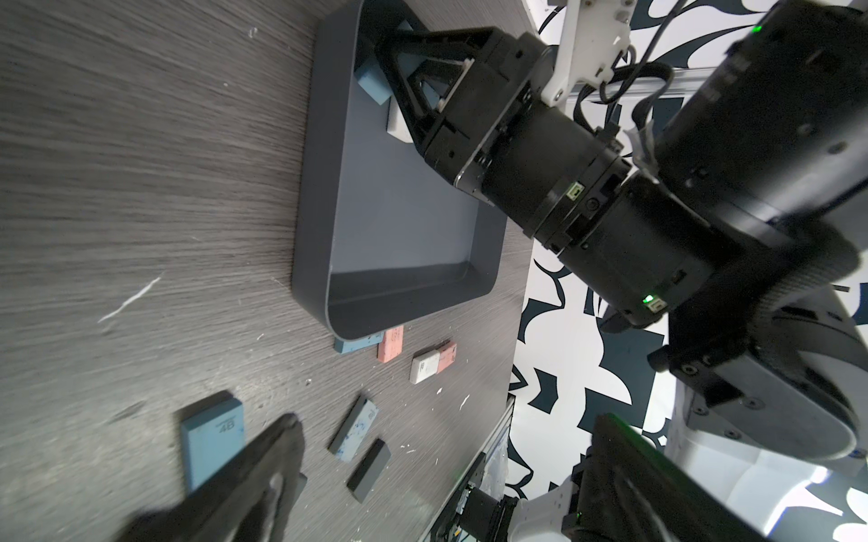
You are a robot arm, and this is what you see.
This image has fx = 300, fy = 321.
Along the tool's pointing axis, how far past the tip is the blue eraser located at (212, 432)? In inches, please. approximately 1.5 in
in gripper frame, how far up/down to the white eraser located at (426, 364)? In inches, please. 6.4 in down
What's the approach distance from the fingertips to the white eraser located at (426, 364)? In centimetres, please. approximately 19.2 cm
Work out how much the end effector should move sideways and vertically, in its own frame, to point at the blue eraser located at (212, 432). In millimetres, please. 116 mm left; 53 mm down
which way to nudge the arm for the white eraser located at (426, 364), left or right left
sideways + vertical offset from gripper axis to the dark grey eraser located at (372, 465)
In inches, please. 2.6 in left; 7.9 in down
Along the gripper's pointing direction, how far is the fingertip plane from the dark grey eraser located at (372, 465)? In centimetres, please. approximately 10.9 cm
